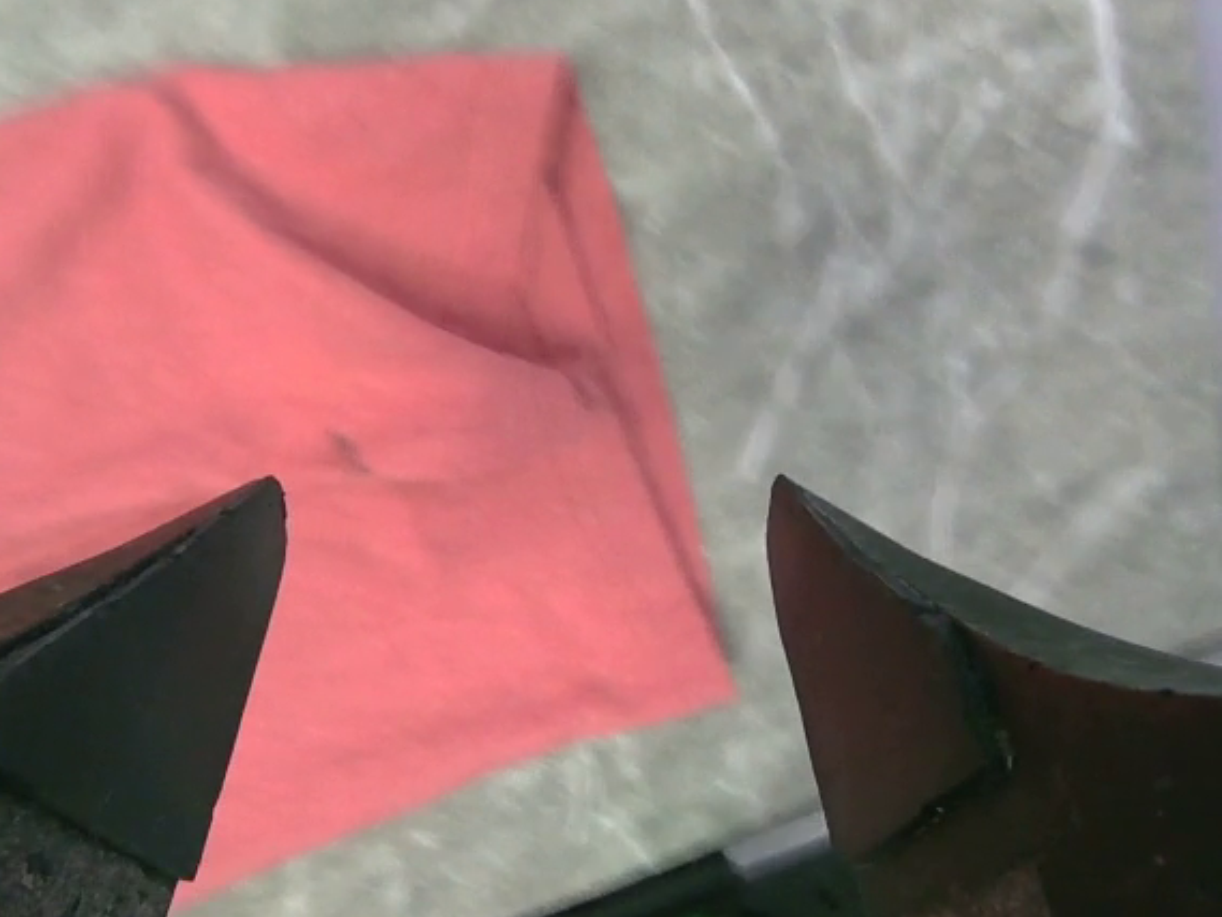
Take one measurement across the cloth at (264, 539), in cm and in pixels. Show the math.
Actual size ≈ 25.1 cm
Edges: (140, 84), (344, 832)
Apparent size = √((344 − 140)² + (832 − 84)²) = 775 px
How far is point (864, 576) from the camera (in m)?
0.101
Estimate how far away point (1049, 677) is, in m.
0.066
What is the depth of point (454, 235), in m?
0.258
